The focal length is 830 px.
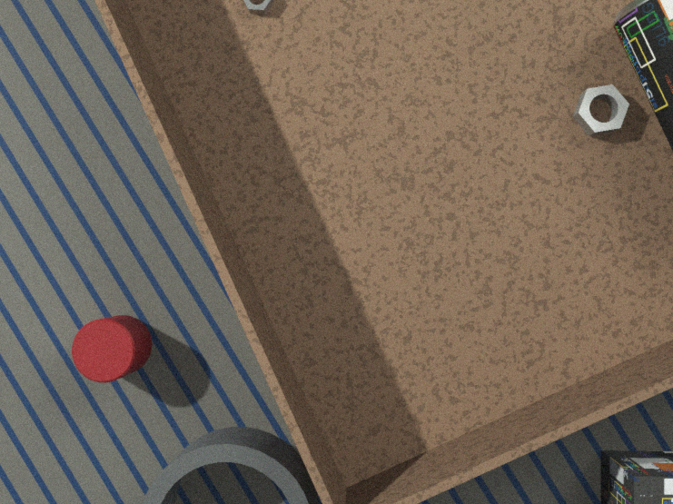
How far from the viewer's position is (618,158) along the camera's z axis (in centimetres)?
48.5

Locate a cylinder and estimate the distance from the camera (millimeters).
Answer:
[111,348], 458 millimeters

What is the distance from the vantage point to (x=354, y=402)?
488 millimetres

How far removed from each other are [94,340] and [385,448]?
17.8 cm

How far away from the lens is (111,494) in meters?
0.495

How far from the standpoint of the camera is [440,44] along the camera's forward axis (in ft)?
1.607

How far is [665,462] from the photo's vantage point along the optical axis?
0.455 m

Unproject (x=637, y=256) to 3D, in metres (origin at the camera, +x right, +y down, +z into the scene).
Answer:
(0.177, 0.003, 0.484)

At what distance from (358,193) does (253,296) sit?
0.087m

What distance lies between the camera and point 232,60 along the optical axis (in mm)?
494

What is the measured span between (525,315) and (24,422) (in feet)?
1.001

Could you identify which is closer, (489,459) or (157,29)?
(489,459)

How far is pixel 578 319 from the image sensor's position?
484 millimetres

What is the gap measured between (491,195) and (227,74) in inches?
6.83

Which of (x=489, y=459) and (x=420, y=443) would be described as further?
(x=420, y=443)

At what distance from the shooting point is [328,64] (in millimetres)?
492

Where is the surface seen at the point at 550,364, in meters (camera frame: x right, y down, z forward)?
(0.126, 0.066, 0.484)
